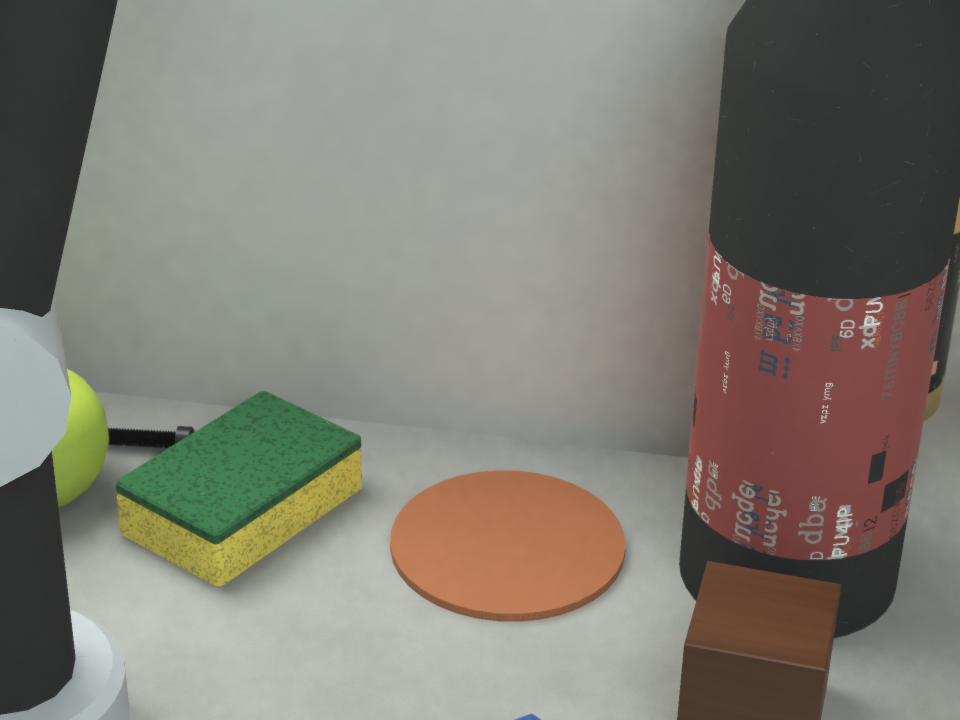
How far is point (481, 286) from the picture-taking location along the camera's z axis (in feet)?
2.85

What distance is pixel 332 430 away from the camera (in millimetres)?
859

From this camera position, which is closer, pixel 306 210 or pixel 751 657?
pixel 751 657

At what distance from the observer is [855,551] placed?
0.77 m

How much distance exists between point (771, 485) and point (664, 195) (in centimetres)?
14.0

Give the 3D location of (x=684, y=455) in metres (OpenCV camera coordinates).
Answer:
(0.090, 0.042, 0.896)

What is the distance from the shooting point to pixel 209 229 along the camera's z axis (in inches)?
34.49

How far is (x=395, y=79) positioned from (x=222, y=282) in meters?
0.13

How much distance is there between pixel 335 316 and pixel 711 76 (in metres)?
0.20

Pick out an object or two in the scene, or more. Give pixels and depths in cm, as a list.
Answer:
- block (758, 646): 71.3 cm
- coaster (507, 545): 83.4 cm

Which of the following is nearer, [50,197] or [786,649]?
[50,197]

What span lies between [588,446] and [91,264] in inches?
9.20

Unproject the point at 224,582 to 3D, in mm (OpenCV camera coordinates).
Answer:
(-102, 89, 812)

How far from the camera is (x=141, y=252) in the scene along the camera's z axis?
888 millimetres

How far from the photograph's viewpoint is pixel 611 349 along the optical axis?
2.866ft

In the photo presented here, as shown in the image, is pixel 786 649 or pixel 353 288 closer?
pixel 786 649

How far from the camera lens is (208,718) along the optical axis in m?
0.75

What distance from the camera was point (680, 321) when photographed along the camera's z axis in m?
0.86
